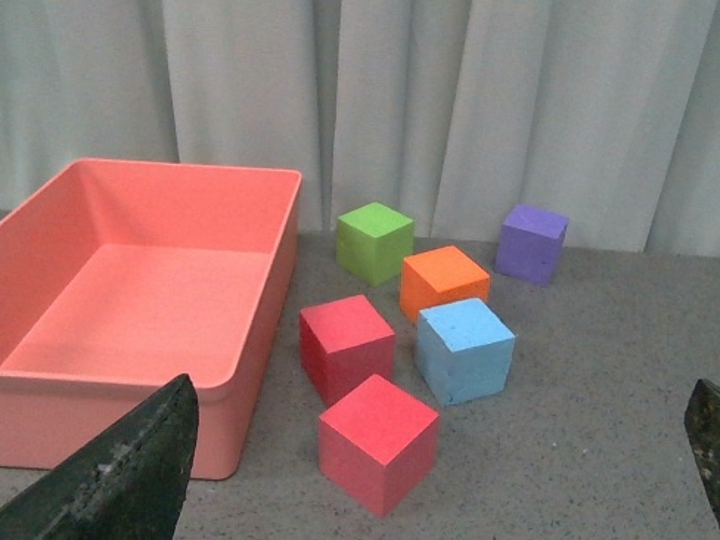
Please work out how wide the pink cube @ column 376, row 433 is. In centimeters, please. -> To grasp the pink cube @ column 376, row 433, the gripper must open about 8.4 cm.
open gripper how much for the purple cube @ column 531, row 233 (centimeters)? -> The purple cube @ column 531, row 233 measures 6.5 cm across.
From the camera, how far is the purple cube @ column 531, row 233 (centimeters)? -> From the lens, the purple cube @ column 531, row 233 is about 63.2 cm away.
